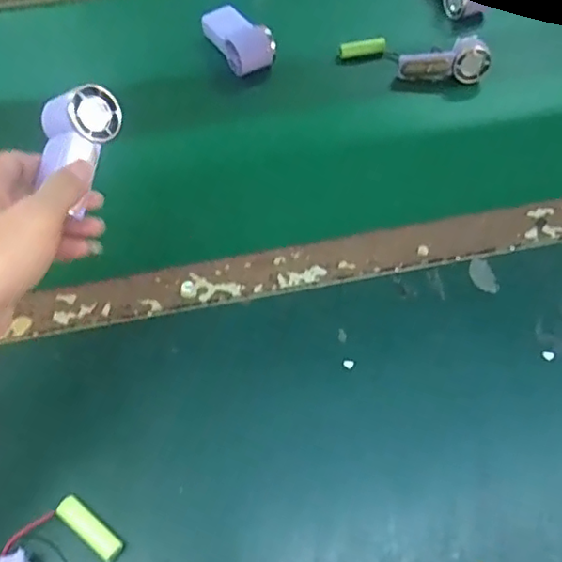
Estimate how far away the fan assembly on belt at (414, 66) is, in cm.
63.6
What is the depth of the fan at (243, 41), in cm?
63.9
